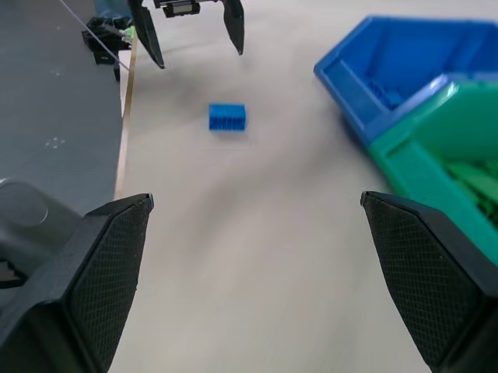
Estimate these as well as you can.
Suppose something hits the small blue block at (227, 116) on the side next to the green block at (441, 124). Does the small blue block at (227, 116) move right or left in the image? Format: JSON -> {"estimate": "left"}
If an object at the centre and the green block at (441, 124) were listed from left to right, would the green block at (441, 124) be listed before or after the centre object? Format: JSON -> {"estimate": "after"}
